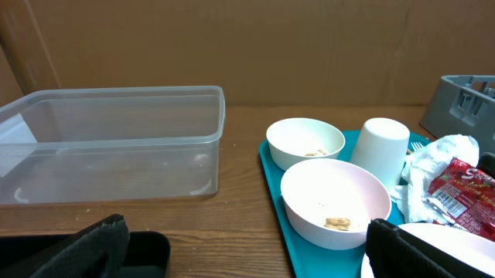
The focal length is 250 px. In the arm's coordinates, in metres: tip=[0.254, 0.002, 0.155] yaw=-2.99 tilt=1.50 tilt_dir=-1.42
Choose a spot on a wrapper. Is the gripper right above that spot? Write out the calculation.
Wrapper: at (464, 192)
Where the gripper would land: below the picture
Error right in the picture ~ 0.242 m
Error up in the picture ~ 0.144 m
Picture right, in the arm's axes = (cos(yaw), sin(yaw)) = (cos(-2.99), sin(-2.99)) = (-0.989, -0.151)
Picture up, in the arm's axes = (-sin(yaw), cos(yaw)) = (0.151, -0.989)
Move = error right * picture right + error up * picture up = 0.242 * (-0.989, -0.151) + 0.144 * (0.151, -0.989) = (-0.218, -0.179) m
Target = tip + move = (0.254, 0.002) + (-0.218, -0.179) = (0.036, -0.177) m
Length of the move = sqrt((-0.218)**2 + (-0.179)**2) = 0.282 m
Lined up (within 0.02 m)? 0.282 >= 0.02, so no
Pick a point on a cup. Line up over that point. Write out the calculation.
Cup: at (384, 150)
Where the gripper would land: below the picture
Error right in the picture ~ 0.169 m
Error up in the picture ~ 0.196 m
Picture right, in the arm's axes = (cos(yaw), sin(yaw)) = (cos(-2.99), sin(-2.99)) = (-0.989, -0.151)
Picture up, in the arm's axes = (-sin(yaw), cos(yaw)) = (0.151, -0.989)
Move = error right * picture right + error up * picture up = 0.169 * (-0.989, -0.151) + 0.196 * (0.151, -0.989) = (-0.138, -0.219) m
Target = tip + move = (0.254, 0.002) + (-0.138, -0.219) = (0.116, -0.217) m
Length of the move = sqrt((-0.138)**2 + (-0.219)**2) = 0.259 m
Already lined up (within 0.02 m)? 0.259 >= 0.02, so no
